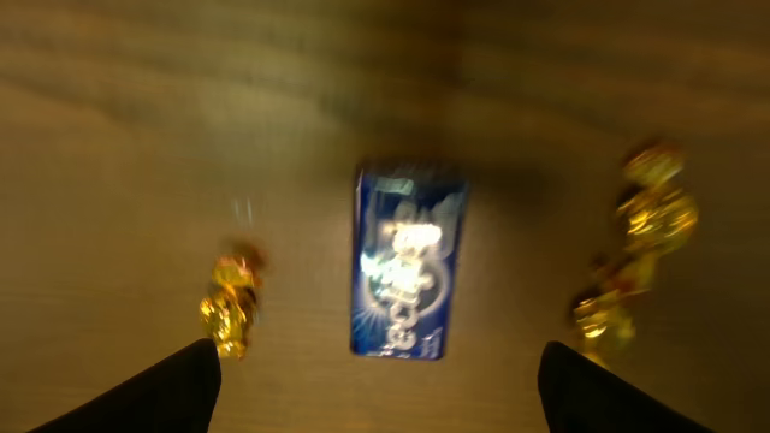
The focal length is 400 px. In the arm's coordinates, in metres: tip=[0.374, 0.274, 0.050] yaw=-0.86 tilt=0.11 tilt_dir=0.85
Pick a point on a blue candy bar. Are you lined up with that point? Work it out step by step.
Blue candy bar: pixel (409, 261)
Where the gripper would land: (387, 261)
Gap right in the image ~ 0.008 m
Gap up in the image ~ 0.000 m
Image right, in the arm's axes = (cos(yaw), sin(yaw)) = (cos(-0.86), sin(-0.86)) = (0.652, -0.758)
Image up, in the arm's axes = (-sin(yaw), cos(yaw)) = (0.758, 0.652)
Move = gap right * image right + gap up * image up = 0.008 * (0.652, -0.758) + 0.000 * (0.758, 0.652) = (0.005, -0.006) m
Goal = tip + move = (0.374, 0.274) + (0.005, -0.006) = (0.379, 0.268) m
Length of the move = sqrt(0.005**2 + (-0.006)**2) = 0.008 m
Lined up (within 0.02 m)? 0.008 < 0.02, so yes
